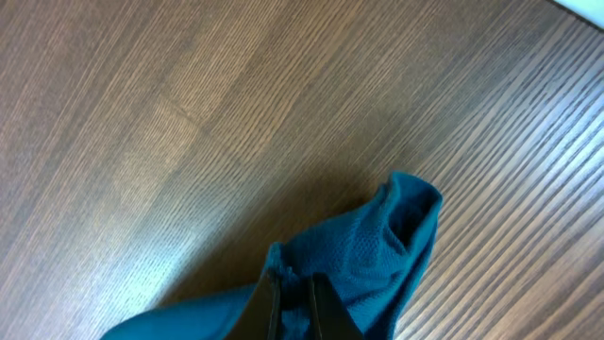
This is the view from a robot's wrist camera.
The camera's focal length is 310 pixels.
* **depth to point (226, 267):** 0.264 meters
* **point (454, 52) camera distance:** 0.222 meters
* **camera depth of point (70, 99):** 0.275 meters
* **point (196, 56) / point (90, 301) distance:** 0.251 meters
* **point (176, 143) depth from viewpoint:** 0.261 meters
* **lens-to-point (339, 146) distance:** 0.240 meters
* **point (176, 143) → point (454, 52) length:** 0.230 meters
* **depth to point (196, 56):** 0.253 meters
